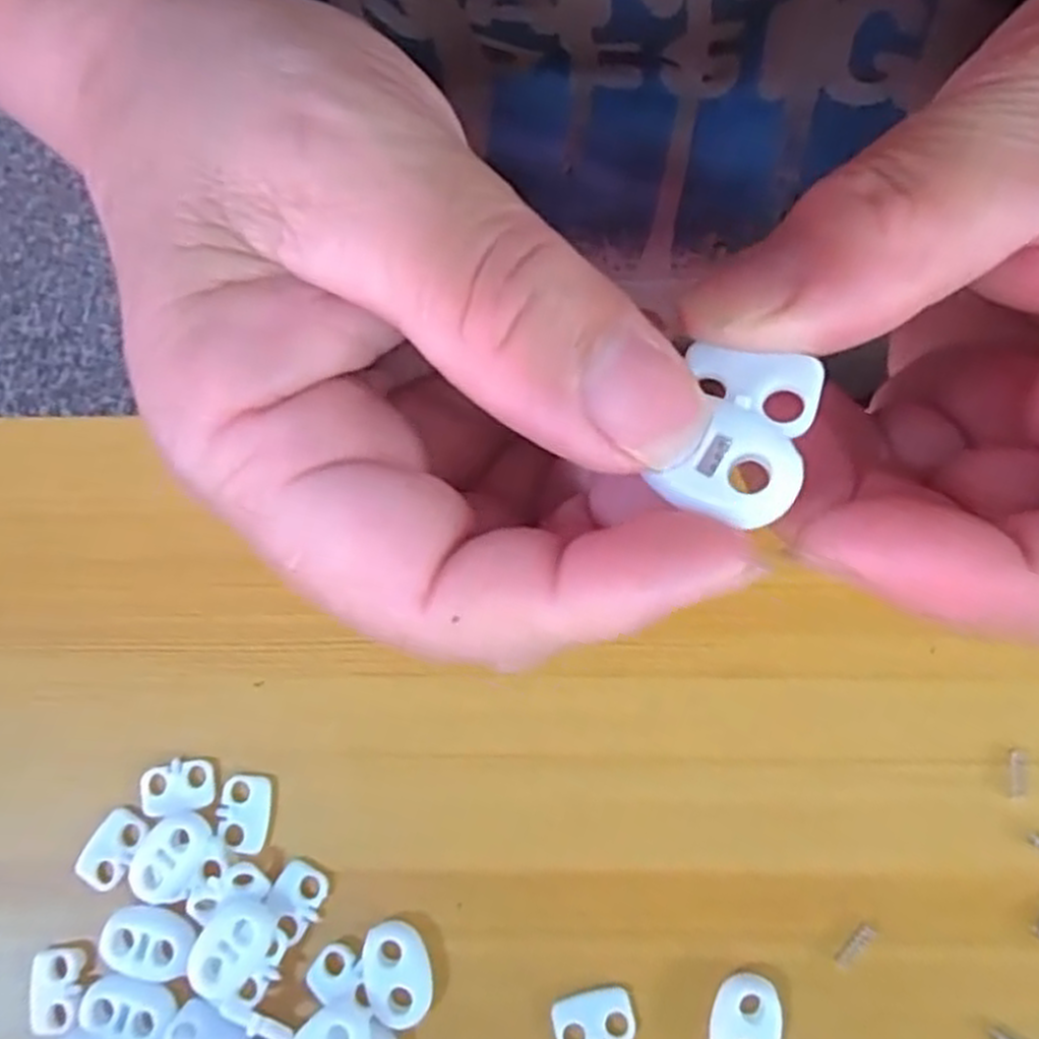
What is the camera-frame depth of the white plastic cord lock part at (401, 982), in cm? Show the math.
Edges: (390, 919), (404, 1031)
Real size across the view ≈ 2.6 cm
Size in pixels = sqrt((404 - 390)^2 + (1031 - 919)^2) = 113 px
Focal length ≈ 810 px
Depth = focal length * real size / size in pixels = 810 * 2.6 / 113 = 18.6 cm
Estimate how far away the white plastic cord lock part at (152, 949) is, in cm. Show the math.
Edges: (99, 940), (195, 940)
Real size across the view ≈ 2.3 cm
Size in pixels = 195 - 99 = 96 px
Depth = focal length * real size / size in pixels = 810 * 2.3 / 96 = 19.4 cm
